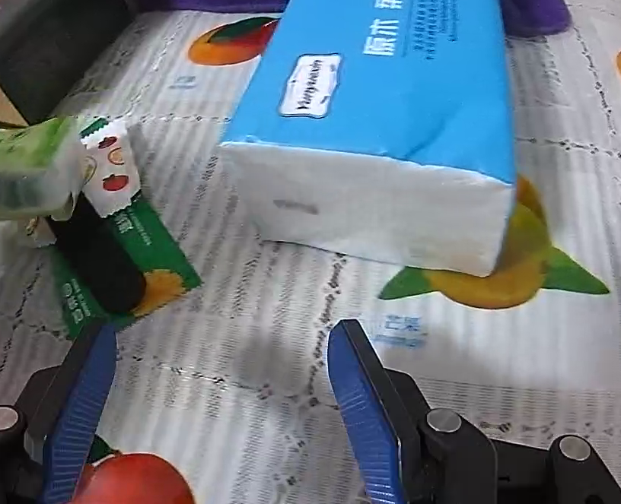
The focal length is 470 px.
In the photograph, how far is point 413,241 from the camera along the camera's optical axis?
153mm

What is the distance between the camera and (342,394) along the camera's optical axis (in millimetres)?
111

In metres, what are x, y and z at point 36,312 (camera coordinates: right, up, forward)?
(-0.114, -0.028, 0.172)

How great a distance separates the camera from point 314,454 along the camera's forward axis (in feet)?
0.453

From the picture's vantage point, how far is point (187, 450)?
5.58 inches

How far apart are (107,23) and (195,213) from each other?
16.6 centimetres

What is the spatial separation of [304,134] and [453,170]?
1.68 inches

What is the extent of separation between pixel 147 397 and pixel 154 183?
0.097 m

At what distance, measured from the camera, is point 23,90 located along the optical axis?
0.696 feet

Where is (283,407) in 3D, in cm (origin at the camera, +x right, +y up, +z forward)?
(-0.7, -5.1, 14.7)

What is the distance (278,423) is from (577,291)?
4.55 inches

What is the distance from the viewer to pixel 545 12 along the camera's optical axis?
0.220m

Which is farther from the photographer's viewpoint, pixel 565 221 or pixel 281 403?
pixel 565 221

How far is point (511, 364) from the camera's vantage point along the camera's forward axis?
14.5 centimetres

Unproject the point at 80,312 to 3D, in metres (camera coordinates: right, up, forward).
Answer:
(-0.089, -0.026, 0.167)

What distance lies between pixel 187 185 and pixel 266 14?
0.443ft

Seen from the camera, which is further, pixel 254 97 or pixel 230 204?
pixel 230 204

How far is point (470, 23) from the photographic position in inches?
5.65

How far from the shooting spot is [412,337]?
0.153 metres

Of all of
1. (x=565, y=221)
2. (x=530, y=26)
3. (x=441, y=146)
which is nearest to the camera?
(x=441, y=146)

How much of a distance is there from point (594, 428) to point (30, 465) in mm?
159

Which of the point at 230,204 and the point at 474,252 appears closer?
the point at 474,252

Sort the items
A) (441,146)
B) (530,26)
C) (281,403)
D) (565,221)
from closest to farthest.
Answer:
1. (441,146)
2. (281,403)
3. (565,221)
4. (530,26)
